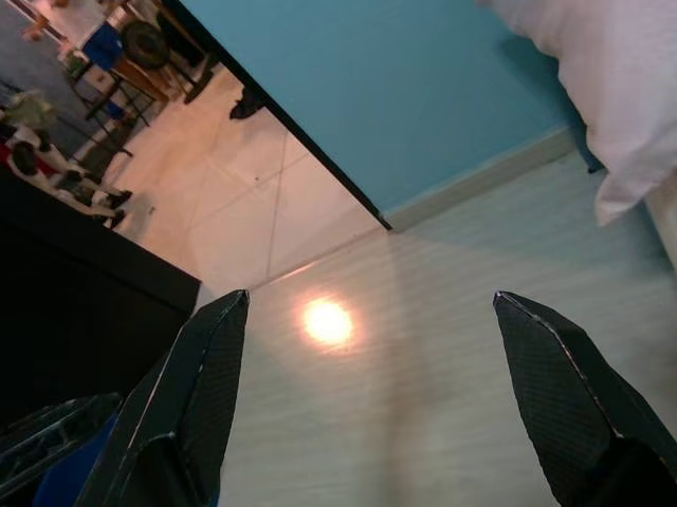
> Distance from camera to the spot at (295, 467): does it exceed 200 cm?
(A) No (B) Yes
(A) No
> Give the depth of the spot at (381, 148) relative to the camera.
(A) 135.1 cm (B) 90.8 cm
(B) 90.8 cm
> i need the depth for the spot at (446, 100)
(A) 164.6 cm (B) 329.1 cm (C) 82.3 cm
(C) 82.3 cm
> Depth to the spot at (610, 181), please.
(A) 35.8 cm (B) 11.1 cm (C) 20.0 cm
(A) 35.8 cm
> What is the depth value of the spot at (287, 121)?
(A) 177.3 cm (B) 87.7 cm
(B) 87.7 cm
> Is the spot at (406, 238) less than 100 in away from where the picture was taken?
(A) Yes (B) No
(A) Yes
